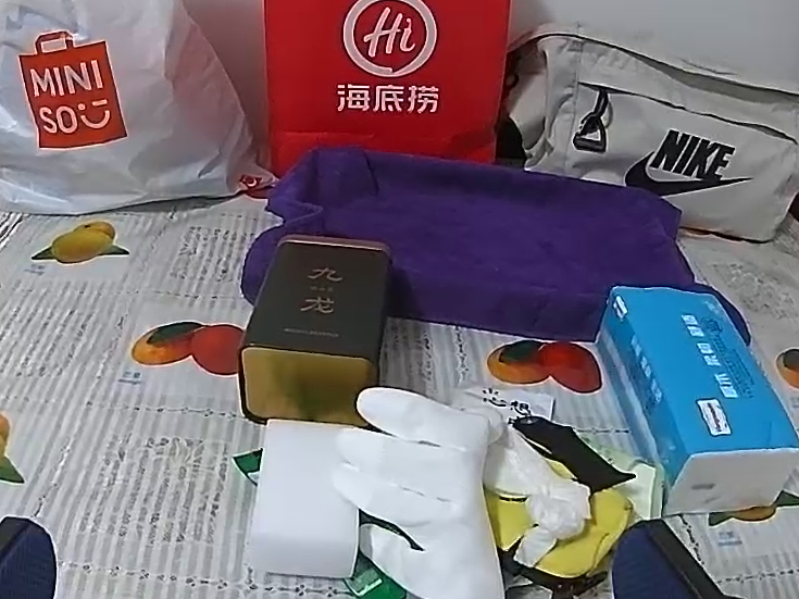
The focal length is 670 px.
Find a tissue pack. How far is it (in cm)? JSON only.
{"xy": [694, 395], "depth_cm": 34.7}
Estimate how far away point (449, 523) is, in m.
0.279
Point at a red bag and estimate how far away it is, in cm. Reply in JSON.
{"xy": [386, 7], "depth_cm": 54.7}
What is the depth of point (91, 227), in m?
0.574
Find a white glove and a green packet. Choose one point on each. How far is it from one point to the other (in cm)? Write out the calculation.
White glove: pixel (415, 473), depth ≈ 29.3 cm
Green packet: pixel (379, 596), depth ≈ 30.3 cm
Gap in the image plane ≈ 6.5 cm
Depth gap = 30.3 - 29.3 = 1.0 cm
Straight-line distance = sqrt(gap in the image plane^2 + depth gap^2) = sqrt(6.5^2 + 1.0^2) = 6.6 cm
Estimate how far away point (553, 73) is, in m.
0.593
